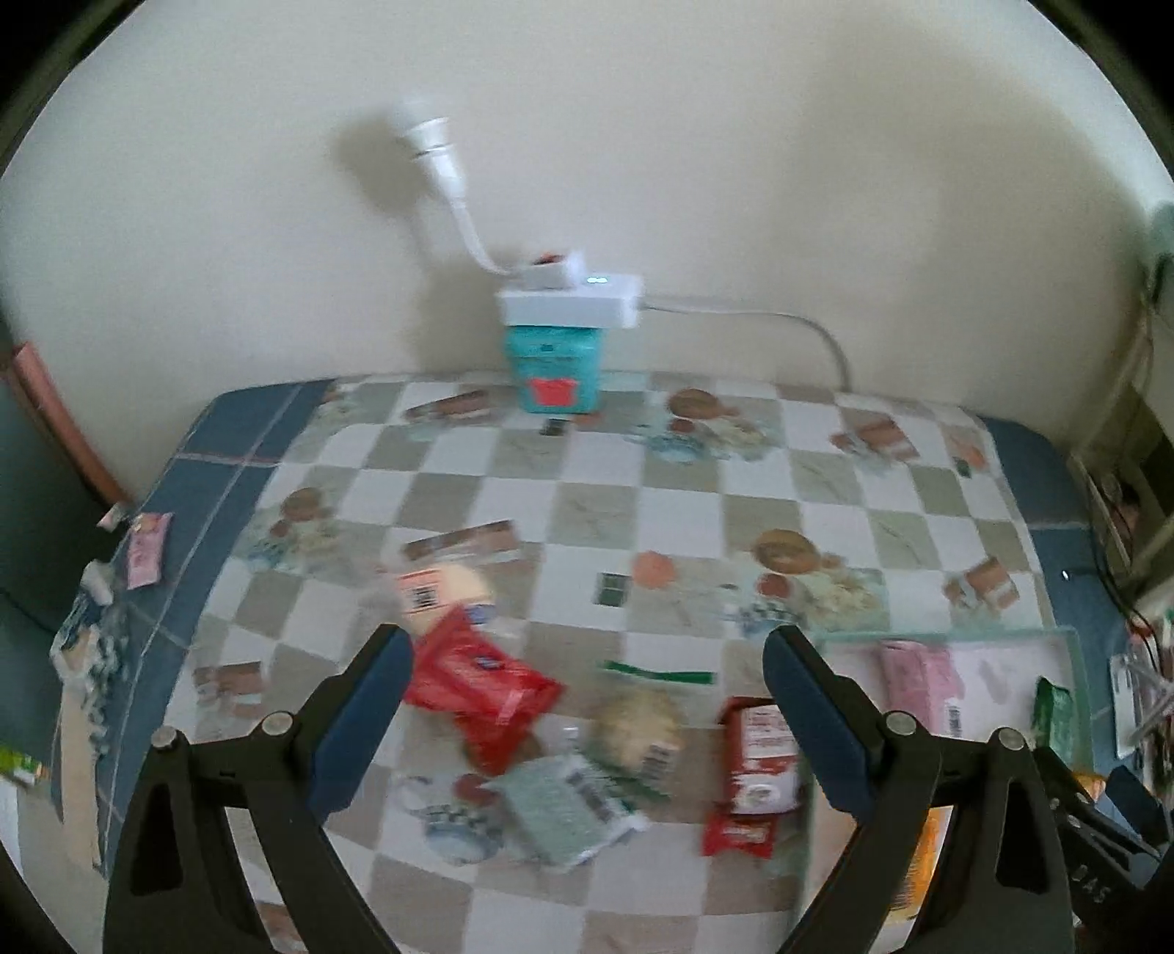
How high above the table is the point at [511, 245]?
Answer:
about 14.3cm
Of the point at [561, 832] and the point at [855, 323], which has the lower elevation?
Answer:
the point at [561, 832]
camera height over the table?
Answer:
about 28.0cm
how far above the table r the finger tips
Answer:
about 15.6cm
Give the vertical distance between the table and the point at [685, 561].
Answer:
about 0.0cm
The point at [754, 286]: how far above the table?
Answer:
about 10.6cm
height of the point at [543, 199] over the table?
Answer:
about 18.6cm
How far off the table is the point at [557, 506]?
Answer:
about 0.0cm
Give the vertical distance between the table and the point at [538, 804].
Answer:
about 3.0cm
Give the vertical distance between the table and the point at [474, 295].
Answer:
about 9.1cm
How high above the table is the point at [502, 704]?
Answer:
about 3.2cm
